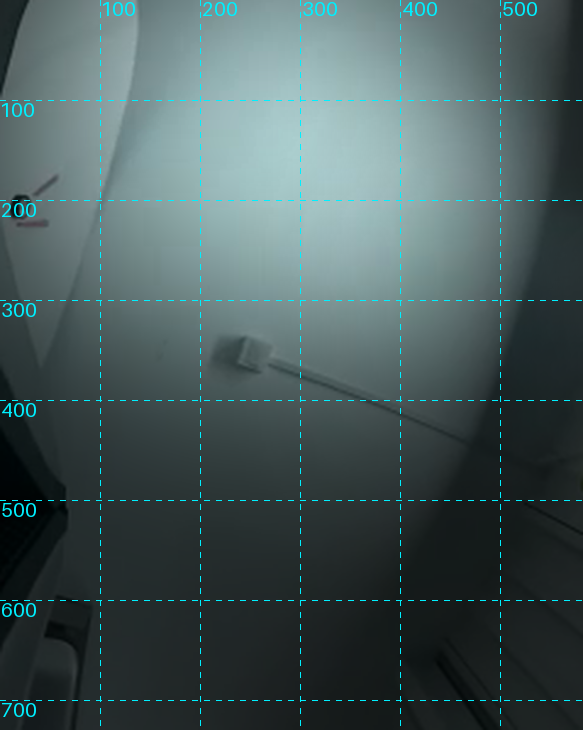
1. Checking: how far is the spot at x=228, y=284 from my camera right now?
116.2 cm
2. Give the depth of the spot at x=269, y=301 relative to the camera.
118.7 cm
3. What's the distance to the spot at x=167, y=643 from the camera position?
108.2 cm
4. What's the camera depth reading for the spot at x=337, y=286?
123.3 cm
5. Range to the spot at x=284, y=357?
119.4 cm
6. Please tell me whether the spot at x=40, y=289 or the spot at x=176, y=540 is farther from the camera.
the spot at x=176, y=540
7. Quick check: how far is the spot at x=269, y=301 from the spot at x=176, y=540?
84.0 cm
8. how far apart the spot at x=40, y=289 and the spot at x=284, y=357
71.6 cm
